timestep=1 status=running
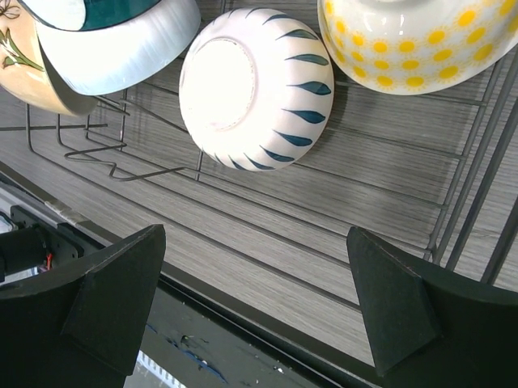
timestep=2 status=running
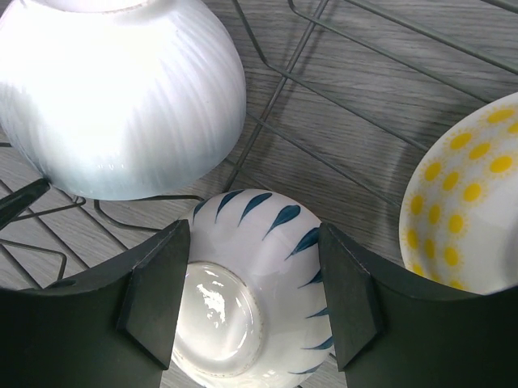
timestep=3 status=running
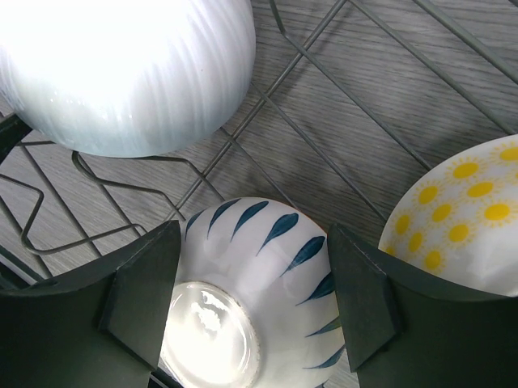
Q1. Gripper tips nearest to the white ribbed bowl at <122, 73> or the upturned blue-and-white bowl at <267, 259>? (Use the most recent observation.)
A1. The upturned blue-and-white bowl.

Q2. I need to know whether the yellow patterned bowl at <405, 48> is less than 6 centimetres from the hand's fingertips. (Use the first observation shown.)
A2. No.

